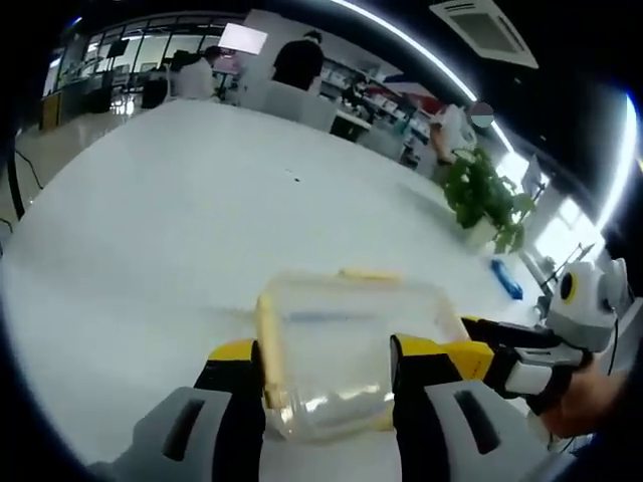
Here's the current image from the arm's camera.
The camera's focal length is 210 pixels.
Input: Depth of the surface at (211, 98) minus depth of the surface at (324, 228)?
Output: 48.1 inches.
Input: The potted plant seen at (487, 195) closer than the broad white table seen at (202, 231)?
Output: No.
Input: If you stretched a string from the broad white table seen at (202, 231) straight to the potted plant seen at (487, 195), how long would it be?
Output: 26.4 inches.
Input: the surface at (463, 159) vs the surface at (502, 298), which is further away
Output: The surface at (463, 159).
